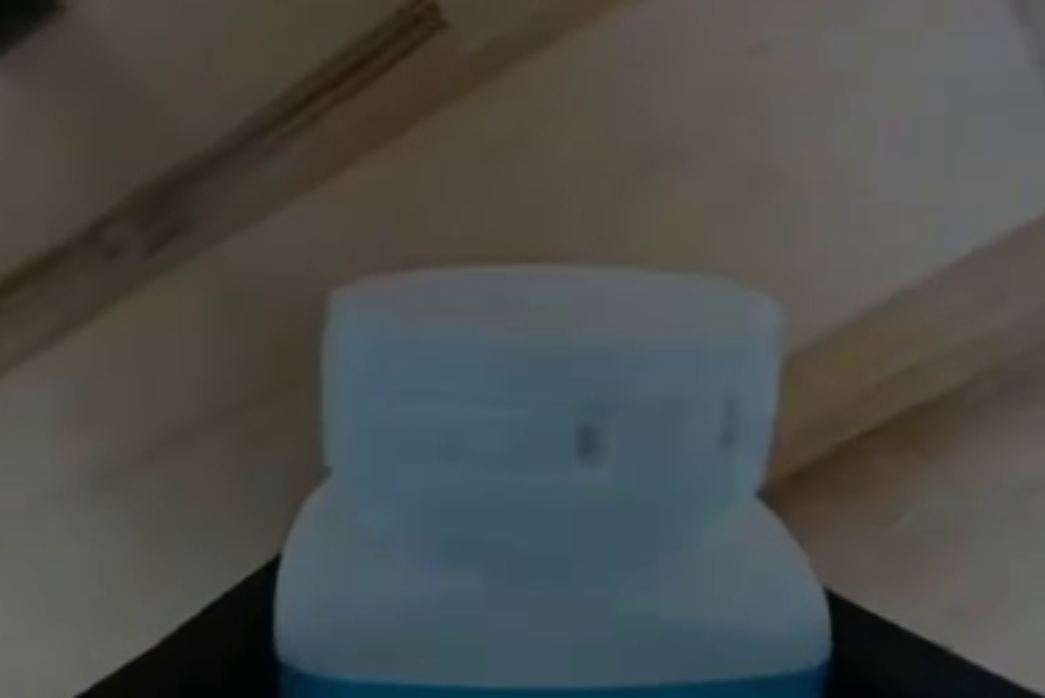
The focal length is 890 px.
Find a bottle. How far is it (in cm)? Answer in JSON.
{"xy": [553, 611], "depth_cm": 6.8}
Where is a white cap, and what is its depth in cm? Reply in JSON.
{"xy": [559, 376], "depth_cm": 6.6}
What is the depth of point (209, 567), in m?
0.10
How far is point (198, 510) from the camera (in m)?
0.10
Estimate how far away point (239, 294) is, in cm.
9.2
